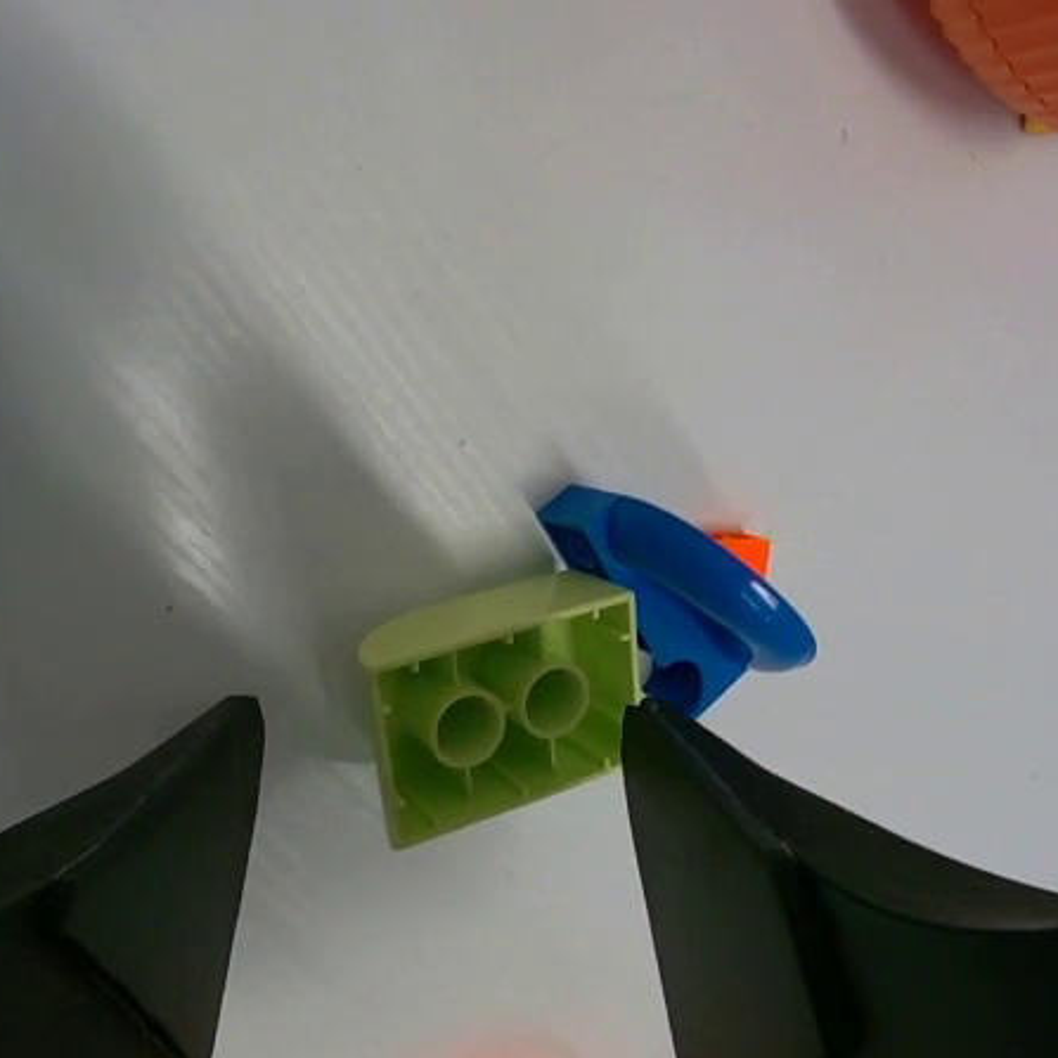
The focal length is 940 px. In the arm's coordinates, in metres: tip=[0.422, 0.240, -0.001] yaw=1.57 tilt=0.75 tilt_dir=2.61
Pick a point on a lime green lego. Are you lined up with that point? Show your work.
Lime green lego: pixel (510, 685)
Where the gripper would land if it went straight down: (437, 714)
Gap right in the image ≈ 0.011 m
Gap up in the image ≈ 0.004 m
Image right, in the arm's axes = (cos(yaw), sin(yaw)) = (cos(1.57), sin(1.57)) = (0.001, 1.000)
Image up, in the arm's axes = (-sin(yaw), cos(yaw)) = (-1.000, 0.001)
Move = gap right × image right + gap up × image up = 0.011 × (0.001, 1.000) + 0.004 × (-1.000, 0.001) = (-0.004, 0.011) m
Goal = tip + move = (0.422, 0.240) + (-0.004, 0.011) = (0.418, 0.251) m
Length of the move = √((-0.004)² + 0.011²) = 0.012 m
Lined up (within 0.02 m)? 0.012 < 0.02, so yes
